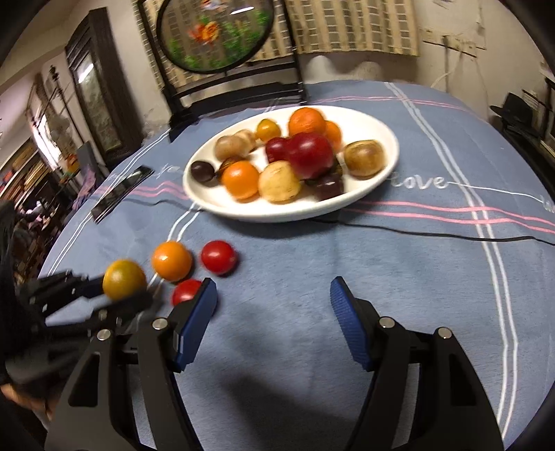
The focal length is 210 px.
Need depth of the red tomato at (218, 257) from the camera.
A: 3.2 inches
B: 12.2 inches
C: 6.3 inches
C
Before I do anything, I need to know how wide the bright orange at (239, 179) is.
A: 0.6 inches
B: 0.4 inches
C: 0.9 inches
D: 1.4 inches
D
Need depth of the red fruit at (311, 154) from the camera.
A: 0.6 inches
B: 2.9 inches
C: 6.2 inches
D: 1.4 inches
C
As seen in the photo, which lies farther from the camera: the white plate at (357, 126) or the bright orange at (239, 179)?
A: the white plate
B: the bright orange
A
